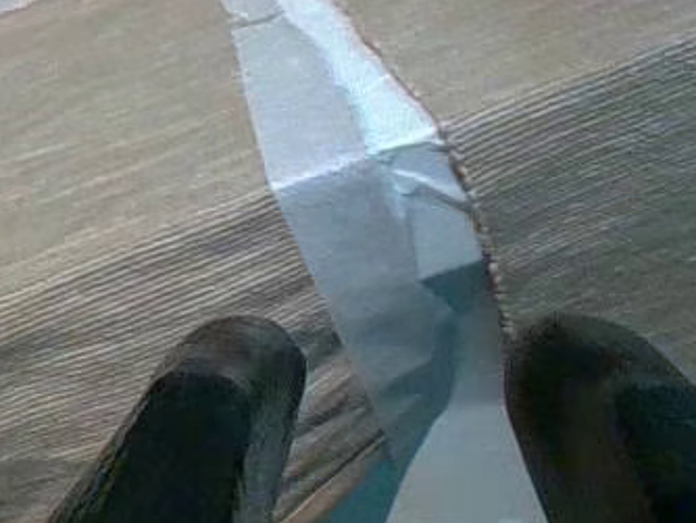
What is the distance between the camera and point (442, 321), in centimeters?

19.8 centimeters, roughly.

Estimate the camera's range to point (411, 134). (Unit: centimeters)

I'd estimate 17.8 centimeters.

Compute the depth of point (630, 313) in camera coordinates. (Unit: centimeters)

Maybe 20.7 centimeters.

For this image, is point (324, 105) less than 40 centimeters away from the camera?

yes

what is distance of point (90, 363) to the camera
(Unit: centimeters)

Close to 18.0 centimeters.

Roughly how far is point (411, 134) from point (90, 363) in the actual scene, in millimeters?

~83 millimeters

